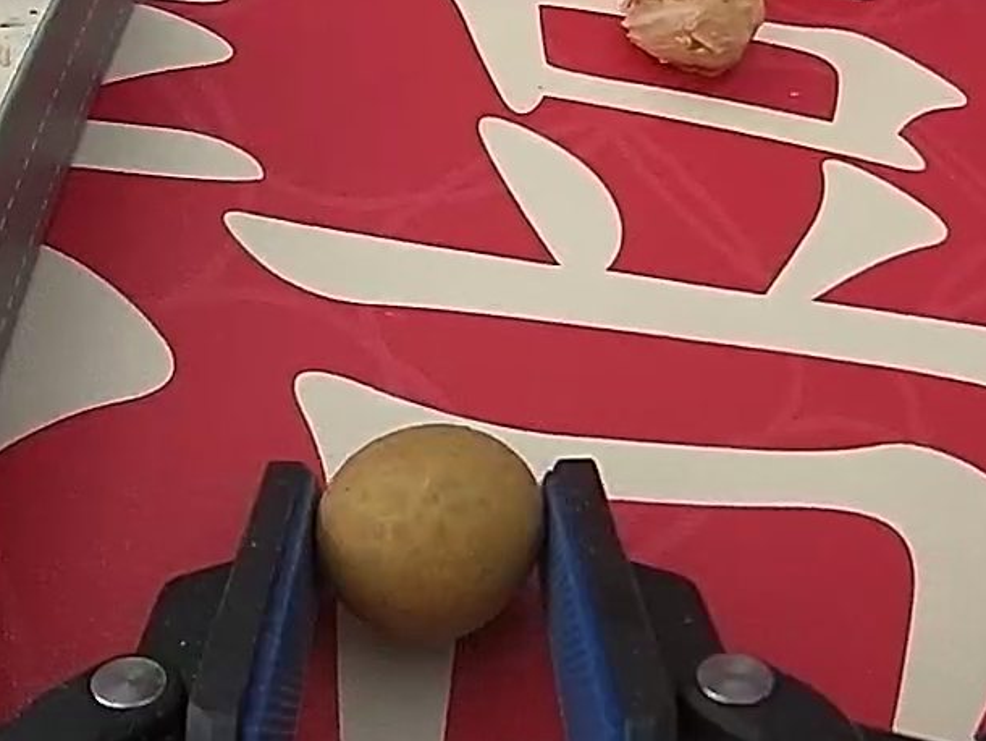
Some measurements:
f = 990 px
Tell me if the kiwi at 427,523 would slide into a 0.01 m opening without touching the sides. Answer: nope
